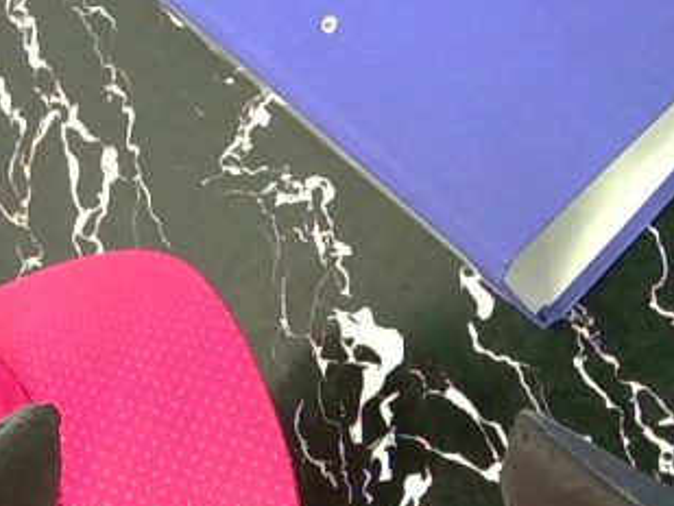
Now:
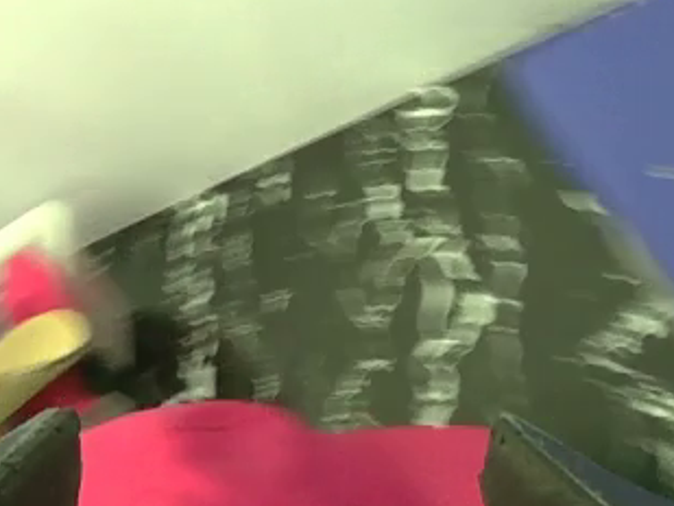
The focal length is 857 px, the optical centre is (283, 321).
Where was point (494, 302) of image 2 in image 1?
[114, 155]
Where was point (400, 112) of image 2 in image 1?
out of view
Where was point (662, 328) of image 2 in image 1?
[264, 115]
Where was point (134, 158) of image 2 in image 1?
out of view
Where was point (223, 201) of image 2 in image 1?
out of view
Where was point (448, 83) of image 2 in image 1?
out of view
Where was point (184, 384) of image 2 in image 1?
out of view
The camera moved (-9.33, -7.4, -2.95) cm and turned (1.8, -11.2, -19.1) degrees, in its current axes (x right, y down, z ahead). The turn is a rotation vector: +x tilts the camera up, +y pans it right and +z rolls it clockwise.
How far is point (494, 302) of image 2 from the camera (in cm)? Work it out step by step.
Same point in image 1: (114, 155)
Lens distortion: small
Corrected for the turn = (114, 155) rotated by (-1.8, 11.2, 19.1) degrees = (339, 167)
Disparity in x = 339 - 494 = -155 px
Pixels from centre = 339 - 283 = 56 px
Depth = (focal length × move right - pixels from centre × move ahead) / disparity = (857 × (-9.33) - 56 × (-2.95)) / (-155) = (-7995.81 - (-165.2)) / (-155) = -7830.61 / (-155) = 50.5 cm
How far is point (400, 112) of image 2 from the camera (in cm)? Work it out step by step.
Same point in image 1: out of view, so can't triangulate
Depth by eye ≈ 61.4 cm
